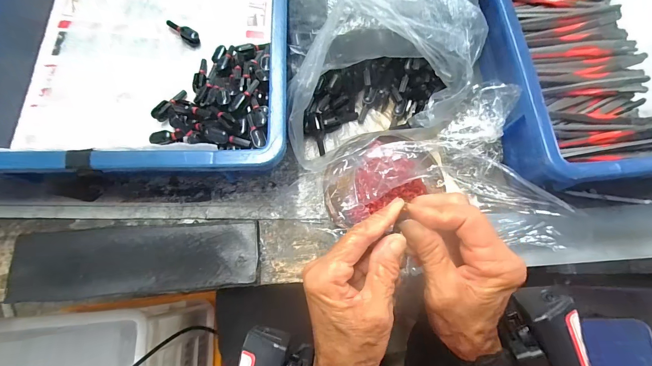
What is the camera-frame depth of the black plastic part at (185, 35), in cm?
34.4
